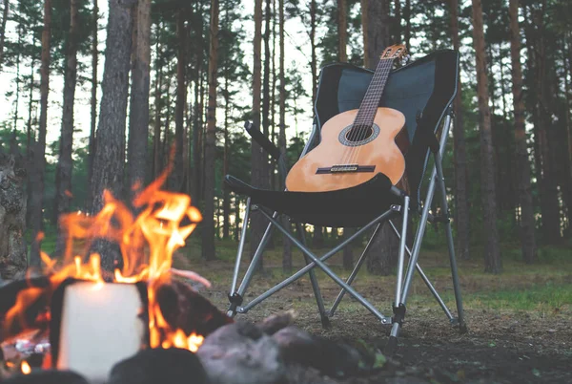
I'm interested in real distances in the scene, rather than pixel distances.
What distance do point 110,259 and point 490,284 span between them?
572 cm

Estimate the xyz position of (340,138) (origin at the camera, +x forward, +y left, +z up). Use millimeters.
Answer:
(3244, -338, 332)

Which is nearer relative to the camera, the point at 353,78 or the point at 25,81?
the point at 353,78

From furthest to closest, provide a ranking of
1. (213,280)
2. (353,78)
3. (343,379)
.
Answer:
(213,280)
(353,78)
(343,379)

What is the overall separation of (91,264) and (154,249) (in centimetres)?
22

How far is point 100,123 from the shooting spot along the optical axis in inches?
245

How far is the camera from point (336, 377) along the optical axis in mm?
1593

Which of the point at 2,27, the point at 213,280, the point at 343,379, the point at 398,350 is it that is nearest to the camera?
the point at 343,379

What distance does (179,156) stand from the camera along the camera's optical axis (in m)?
15.1

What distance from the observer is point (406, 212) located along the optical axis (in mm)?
2369

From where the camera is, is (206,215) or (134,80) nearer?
(134,80)

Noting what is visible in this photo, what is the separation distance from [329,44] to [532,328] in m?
14.9

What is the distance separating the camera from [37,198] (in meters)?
11.8

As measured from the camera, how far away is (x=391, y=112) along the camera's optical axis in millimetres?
3236

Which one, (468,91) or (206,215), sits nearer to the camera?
(206,215)

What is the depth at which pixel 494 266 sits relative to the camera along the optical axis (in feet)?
33.6

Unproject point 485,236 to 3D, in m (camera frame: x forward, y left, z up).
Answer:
(10.43, -3.95, -0.88)

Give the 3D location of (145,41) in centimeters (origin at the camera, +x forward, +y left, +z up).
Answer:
(816, 218, 233)

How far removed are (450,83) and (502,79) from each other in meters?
20.2

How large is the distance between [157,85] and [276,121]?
568 cm

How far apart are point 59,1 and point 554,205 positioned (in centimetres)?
1605

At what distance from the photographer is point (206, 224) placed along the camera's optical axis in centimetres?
1262

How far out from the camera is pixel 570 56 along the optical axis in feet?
58.7
